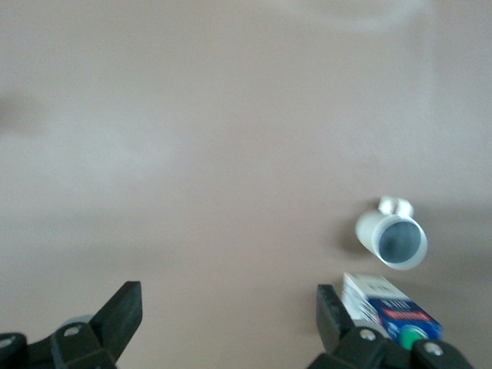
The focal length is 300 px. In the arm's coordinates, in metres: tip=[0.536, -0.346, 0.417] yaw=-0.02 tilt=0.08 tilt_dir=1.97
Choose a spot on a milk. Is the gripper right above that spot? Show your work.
Milk: at (388, 312)
Going straight down, the gripper lands at: (250, 216)
Error right in the picture ≈ 0.200 m
Error up in the picture ≈ -0.124 m
Picture right, in the arm's axes = (cos(yaw), sin(yaw)) = (cos(-0.02), sin(-0.02)) = (1.000, -0.020)
Picture up, in the arm's axes = (-sin(yaw), cos(yaw)) = (0.020, 1.000)
Move = error right × picture right + error up × picture up = 0.200 × (1.000, -0.020) + (-0.124) × (0.020, 1.000) = (0.198, -0.128) m
New position = tip + move = (0.536, -0.346) + (0.198, -0.128) = (0.734, -0.474) m
Length of the move = √(0.198² + (-0.128)²) = 0.236 m
Lined up (within 0.02 m)? 0.236 ≥ 0.02, so no
